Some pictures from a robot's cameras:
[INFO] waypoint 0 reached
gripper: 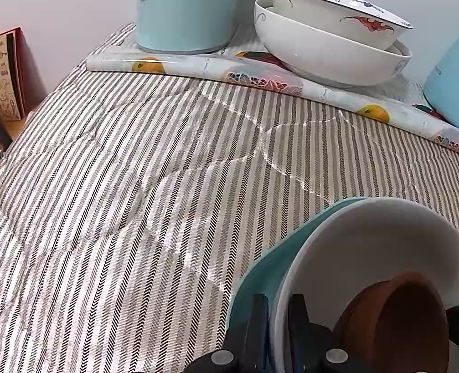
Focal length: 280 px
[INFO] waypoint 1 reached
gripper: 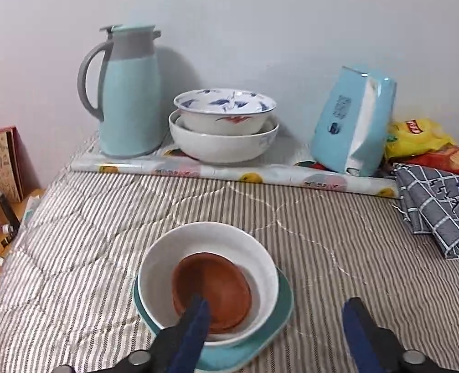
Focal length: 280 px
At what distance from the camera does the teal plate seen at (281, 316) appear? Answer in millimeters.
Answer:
Around 235 millimeters
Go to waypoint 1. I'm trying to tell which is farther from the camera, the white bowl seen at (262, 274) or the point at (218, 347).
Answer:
The white bowl seen at (262, 274)
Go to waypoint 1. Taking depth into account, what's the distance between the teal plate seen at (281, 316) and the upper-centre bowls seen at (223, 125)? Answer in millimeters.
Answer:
Around 292 millimeters
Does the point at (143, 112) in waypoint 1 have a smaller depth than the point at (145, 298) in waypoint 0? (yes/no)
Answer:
No
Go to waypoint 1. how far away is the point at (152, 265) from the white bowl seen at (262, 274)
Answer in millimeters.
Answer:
Around 101 millimeters
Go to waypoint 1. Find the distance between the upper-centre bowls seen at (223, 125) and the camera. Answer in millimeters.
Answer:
Around 426 millimeters
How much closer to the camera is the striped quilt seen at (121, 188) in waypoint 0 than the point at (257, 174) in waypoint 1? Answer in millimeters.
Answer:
253 millimeters
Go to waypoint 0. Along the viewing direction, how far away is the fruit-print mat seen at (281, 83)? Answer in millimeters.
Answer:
Around 268 millimeters
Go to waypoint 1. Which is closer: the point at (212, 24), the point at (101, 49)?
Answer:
The point at (101, 49)
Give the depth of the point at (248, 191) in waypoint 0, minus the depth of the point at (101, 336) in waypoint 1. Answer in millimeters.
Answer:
-39 millimeters
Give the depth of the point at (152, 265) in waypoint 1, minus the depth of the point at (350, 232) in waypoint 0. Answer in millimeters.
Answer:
125 millimeters
